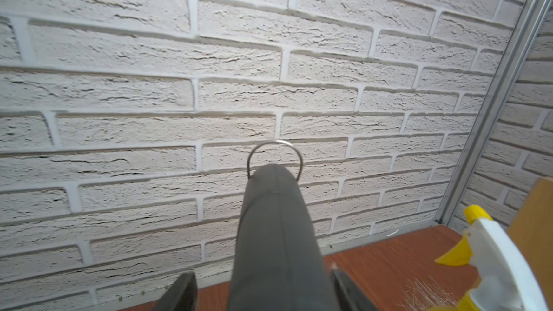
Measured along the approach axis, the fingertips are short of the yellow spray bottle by 29mm.
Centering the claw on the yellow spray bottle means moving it 170mm right and 60mm down.
